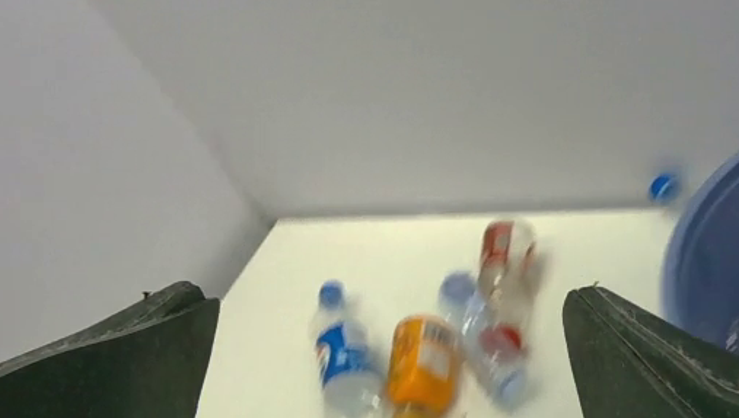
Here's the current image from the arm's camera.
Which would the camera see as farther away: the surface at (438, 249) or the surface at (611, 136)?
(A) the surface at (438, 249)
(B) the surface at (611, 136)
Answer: A
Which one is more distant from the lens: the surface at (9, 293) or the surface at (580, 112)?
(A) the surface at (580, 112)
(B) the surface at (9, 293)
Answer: B
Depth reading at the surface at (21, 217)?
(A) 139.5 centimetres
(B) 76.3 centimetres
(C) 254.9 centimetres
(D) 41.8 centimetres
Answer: B
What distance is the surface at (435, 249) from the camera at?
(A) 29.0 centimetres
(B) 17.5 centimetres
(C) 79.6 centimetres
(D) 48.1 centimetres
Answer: C
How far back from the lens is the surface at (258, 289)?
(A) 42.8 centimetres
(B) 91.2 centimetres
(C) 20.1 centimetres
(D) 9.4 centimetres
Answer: B
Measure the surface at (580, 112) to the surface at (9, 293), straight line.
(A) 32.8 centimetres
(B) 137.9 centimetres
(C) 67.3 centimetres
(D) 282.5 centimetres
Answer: C
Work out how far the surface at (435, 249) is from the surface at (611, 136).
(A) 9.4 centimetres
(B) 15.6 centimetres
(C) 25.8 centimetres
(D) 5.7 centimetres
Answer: C
